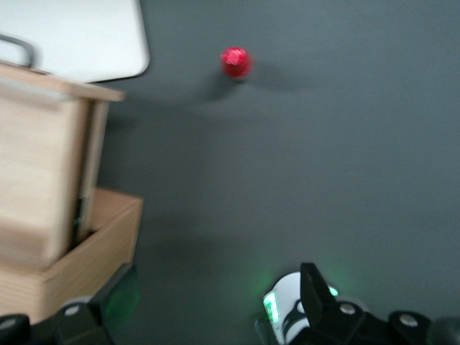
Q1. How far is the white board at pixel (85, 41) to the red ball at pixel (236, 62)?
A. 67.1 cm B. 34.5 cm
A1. B

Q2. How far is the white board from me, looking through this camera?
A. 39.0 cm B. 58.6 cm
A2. B

